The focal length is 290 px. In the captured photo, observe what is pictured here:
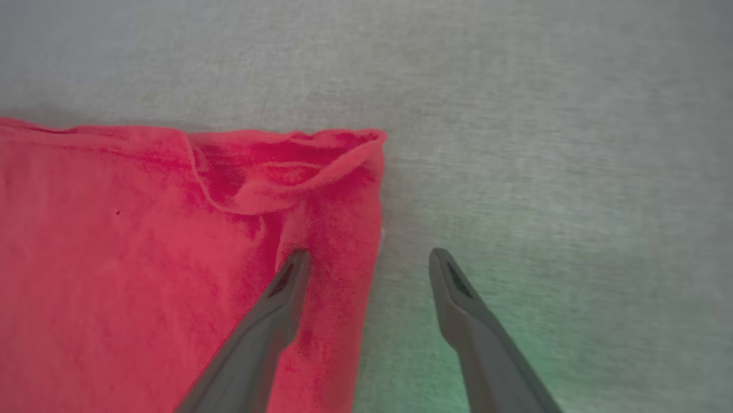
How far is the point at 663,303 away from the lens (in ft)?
0.379

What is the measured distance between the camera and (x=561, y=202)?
0.128 metres

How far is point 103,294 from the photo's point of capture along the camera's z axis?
0.443ft

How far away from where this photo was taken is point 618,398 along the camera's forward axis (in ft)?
0.361

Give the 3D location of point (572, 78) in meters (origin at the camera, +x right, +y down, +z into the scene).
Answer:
(0.101, -0.063, 0.142)

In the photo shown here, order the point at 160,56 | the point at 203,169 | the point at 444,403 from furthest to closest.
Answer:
the point at 160,56, the point at 203,169, the point at 444,403

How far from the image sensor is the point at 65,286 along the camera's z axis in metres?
0.138

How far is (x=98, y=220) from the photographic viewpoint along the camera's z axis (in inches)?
5.67

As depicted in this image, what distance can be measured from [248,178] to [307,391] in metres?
0.093

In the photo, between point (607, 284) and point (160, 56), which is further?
point (160, 56)

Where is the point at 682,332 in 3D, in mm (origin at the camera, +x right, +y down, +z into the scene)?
(128, 51, 113)

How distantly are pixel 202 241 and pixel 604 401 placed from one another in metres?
0.180

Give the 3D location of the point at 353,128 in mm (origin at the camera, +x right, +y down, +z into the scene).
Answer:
(-7, -38, 143)

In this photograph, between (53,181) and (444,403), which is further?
(53,181)

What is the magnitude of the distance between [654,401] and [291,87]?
0.694 feet

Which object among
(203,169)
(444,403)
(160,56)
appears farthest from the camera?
(160,56)

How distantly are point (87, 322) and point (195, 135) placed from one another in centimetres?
10.4

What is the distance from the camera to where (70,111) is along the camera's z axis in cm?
17.1

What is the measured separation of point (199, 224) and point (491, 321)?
4.97 inches

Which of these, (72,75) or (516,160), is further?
(72,75)

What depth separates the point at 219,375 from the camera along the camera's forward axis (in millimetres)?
60

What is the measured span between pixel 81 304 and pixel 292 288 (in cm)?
12.9

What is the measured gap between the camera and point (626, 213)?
124 mm
